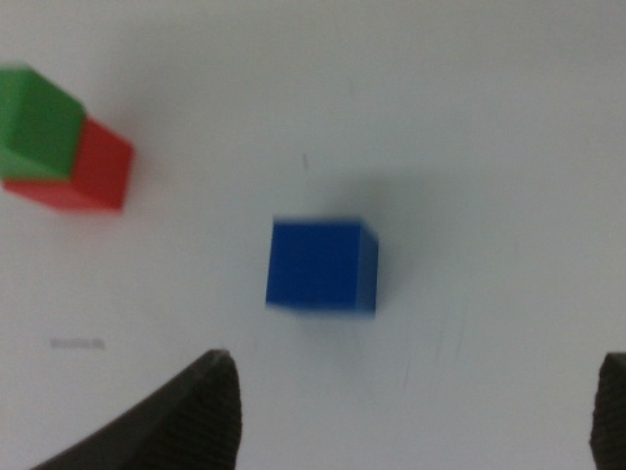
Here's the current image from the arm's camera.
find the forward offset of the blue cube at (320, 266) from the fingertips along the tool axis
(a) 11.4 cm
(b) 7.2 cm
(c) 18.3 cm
(c) 18.3 cm
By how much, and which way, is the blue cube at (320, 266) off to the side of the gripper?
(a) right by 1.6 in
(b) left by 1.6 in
(b) left by 1.6 in
